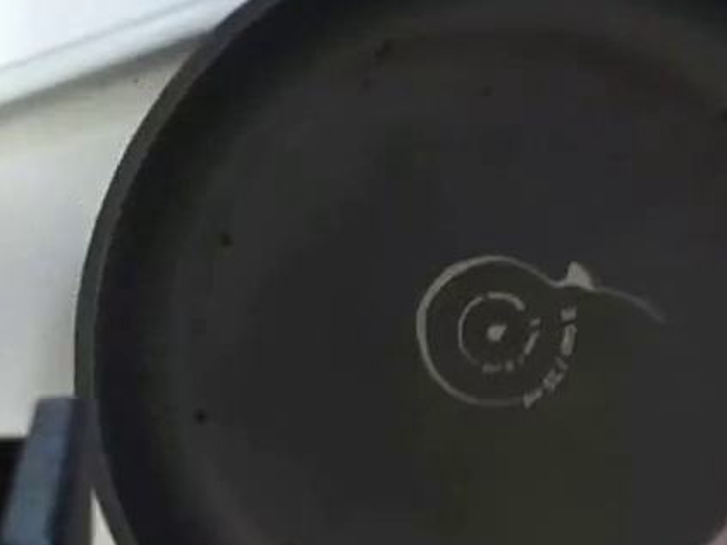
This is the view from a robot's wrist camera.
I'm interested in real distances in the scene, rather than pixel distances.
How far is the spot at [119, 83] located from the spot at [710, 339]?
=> 9.3 in or so.
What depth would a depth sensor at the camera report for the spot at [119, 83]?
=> Looks like 18.3 in.
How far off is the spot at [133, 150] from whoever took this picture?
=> Looks like 16.2 in.
